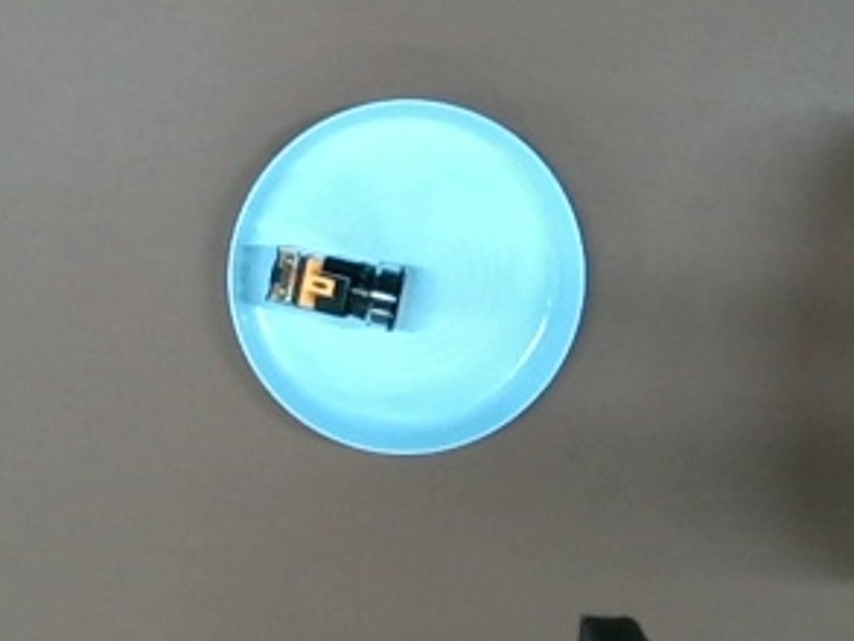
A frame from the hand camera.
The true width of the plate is one hundred eighty-eight millimetres.
